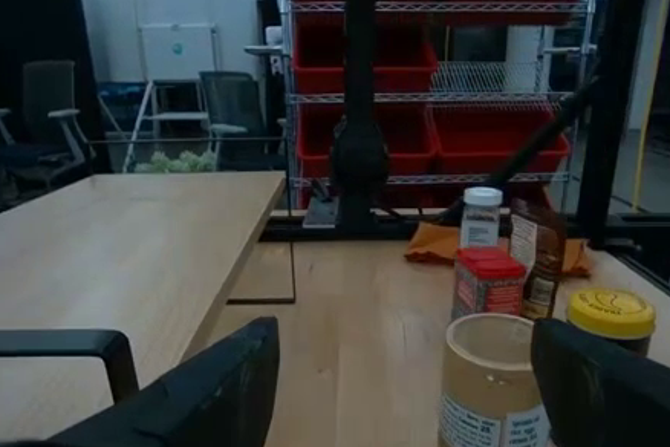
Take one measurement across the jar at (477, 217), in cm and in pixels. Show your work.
Real size ≈ 4.5 cm
Edges: (462, 216), (500, 220)
Size in the image = sqrt((500 - 462)^2 + (220 - 216)^2) = 38 px
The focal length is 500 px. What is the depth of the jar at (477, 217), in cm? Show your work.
Depth = focal length * real size / size in the image = 500 * 4.5 / 38 = 59.2 cm
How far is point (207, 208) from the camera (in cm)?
37.5
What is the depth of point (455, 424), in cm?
25.7
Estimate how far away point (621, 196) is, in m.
3.640
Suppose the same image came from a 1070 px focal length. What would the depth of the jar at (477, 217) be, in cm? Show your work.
Depth = focal length * real size / size in the image = 1070 * 4.5 / 38 = 126.7 cm
